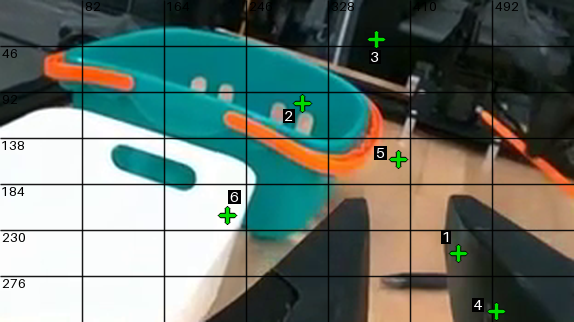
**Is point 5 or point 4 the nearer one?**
Point 4.

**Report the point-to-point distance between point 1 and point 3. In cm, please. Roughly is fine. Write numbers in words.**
One hundred six centimetres.

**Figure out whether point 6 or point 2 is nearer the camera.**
Point 6.

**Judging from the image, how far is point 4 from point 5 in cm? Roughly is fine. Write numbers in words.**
Sixty centimetres.

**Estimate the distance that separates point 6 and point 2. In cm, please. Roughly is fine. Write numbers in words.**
Twenty-two centimetres.

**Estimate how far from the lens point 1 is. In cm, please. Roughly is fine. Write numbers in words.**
Eight centimetres.

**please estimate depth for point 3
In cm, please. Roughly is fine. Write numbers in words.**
One hundred eleven centimetres.

